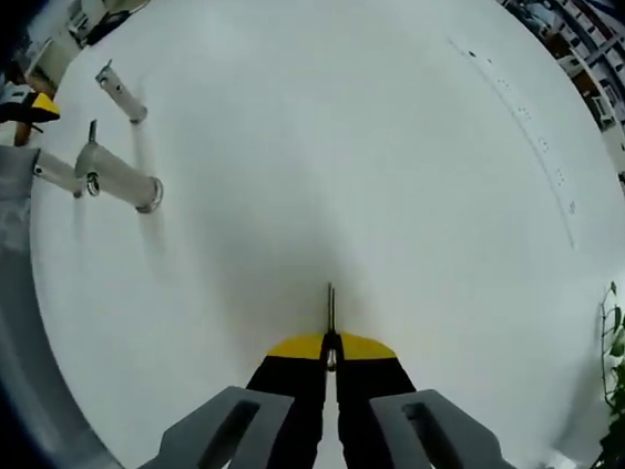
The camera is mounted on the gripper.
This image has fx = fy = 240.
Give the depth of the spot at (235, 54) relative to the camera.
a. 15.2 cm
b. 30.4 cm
a
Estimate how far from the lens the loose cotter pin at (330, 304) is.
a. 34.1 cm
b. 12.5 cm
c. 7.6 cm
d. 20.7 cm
b
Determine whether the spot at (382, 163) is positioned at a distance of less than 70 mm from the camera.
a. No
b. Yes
a
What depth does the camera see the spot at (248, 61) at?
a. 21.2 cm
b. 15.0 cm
b
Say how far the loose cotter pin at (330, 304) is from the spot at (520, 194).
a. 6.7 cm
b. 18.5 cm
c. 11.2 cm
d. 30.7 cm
b
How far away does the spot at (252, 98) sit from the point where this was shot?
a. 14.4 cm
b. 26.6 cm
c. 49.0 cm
a
